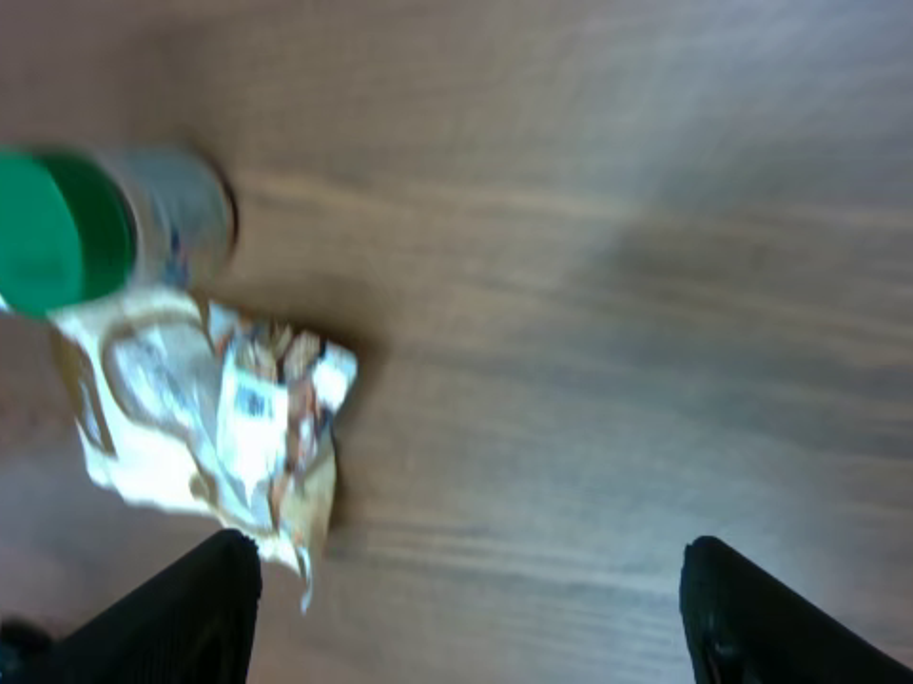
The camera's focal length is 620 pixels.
[request] When the green lid located at (42, 202) is moved to the packet located at (208, 388), is the motion up or down in the image?
[reply] down
[request] In the camera image, which side of the gripper is the packet located at (208, 388) on: left or right?
[reply] left
[request] which way should the gripper go, right or left, to give the green lid located at (42, 202) more room?
[reply] right
